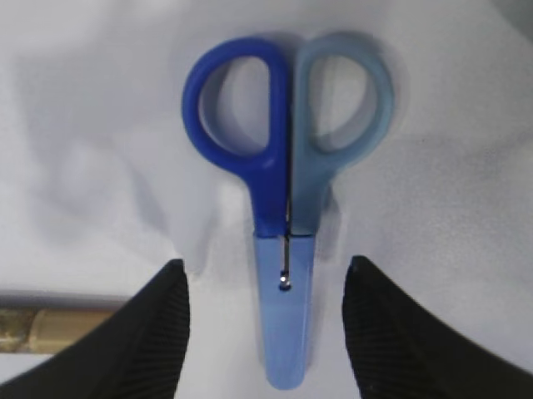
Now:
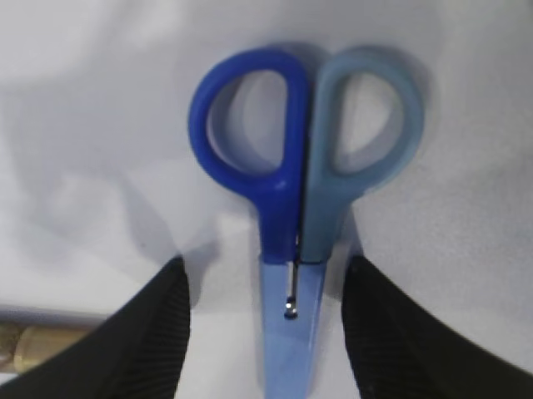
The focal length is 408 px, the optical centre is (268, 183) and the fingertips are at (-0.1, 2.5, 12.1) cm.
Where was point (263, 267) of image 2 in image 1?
[257, 242]
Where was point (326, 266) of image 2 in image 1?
[314, 239]
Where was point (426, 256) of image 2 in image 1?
[407, 227]
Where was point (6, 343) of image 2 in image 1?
[20, 325]
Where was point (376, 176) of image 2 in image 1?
[354, 152]
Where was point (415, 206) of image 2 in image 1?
[393, 179]
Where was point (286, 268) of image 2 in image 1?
[278, 242]
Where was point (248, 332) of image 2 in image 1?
[247, 308]
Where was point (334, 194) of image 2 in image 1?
[317, 169]
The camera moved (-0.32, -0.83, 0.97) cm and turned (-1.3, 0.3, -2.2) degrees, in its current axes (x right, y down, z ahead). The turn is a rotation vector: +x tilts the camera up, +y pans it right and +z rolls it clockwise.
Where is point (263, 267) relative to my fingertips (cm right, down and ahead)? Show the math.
In image 1: (257, 242)
Lens distortion: small
Without the rotation = (257, 242) rotated by (1.3, -0.3, 2.2) degrees = (253, 232)
Disparity in y = 232 - 267 = -35 px
Pixels from centre = 232 - 183 = 49 px
Depth = (focal length × move down - pixels from centre × move ahead) / disparity = (408 × (-0.83) - 49 × 0.97) / (-35) = (-338.64 - 47.53) / (-35) = -386.17 / (-35) = 11.0 cm
Right of the camera = (x - centre x) × depth / focal length = (263 - 268) × 11.0 / 408 = -0.1 cm
Down from the camera = (y - centre y) × depth / focal length = (267 - 183) × 11.0 / 408 = 2.3 cm
Offset = (right, down, depth) - fingertips = (-0.1, 2.3, 11.0) - (-0.1, 2.5, 12.1) = (0.0, -0.2, -1.1) cm
Is that point where the fingertips would close? yes
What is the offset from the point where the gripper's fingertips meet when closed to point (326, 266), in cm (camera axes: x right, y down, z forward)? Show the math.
In image 1: (314, 239)
Lens distortion: small
Without the rotation = (314, 239) rotated by (1.3, -0.3, 2.2) degrees = (310, 231)
Disparity in y = 231 - 266 = -35 px
Pixels from centre = 231 - 183 = 48 px
Depth = (focal length × move down - pixels from centre × move ahead) / disparity = (408 × (-0.83) - 48 × 0.97) / (-35) = (-338.64 - 46.56) / (-35) = -385.2 / (-35) = 11.0 cm
Right of the camera = (x - centre x) × depth / focal length = (326 - 268) × 11.0 / 408 = 1.6 cm
Down from the camera = (y - centre y) × depth / focal length = (266 - 183) × 11.0 / 408 = 2.2 cm
Offset = (right, down, depth) - fingertips = (1.6, 2.2, 11.0) - (-0.1, 2.5, 12.1) = (1.7, -0.3, -1.1) cm
Is that point where the fingertips would close? yes
